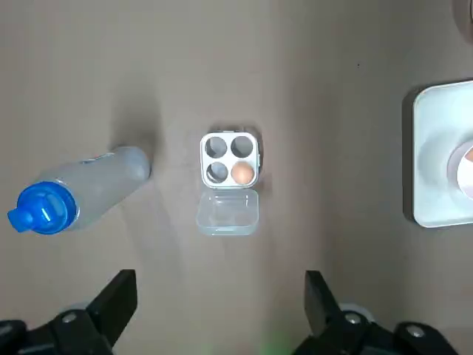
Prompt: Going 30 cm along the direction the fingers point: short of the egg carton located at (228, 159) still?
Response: yes

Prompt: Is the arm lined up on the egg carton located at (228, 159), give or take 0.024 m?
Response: no

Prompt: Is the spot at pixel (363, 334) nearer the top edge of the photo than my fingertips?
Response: no

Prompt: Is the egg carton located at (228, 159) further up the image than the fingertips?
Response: yes

